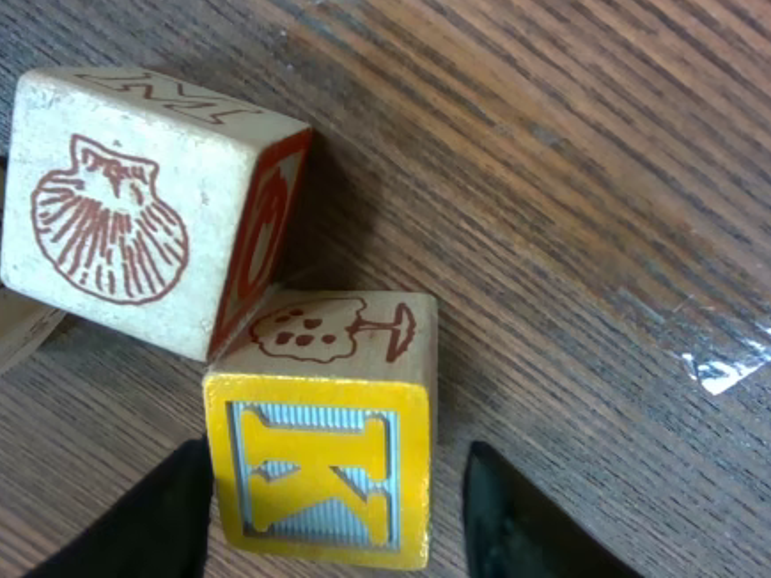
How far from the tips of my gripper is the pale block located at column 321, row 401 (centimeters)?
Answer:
2.9 cm.
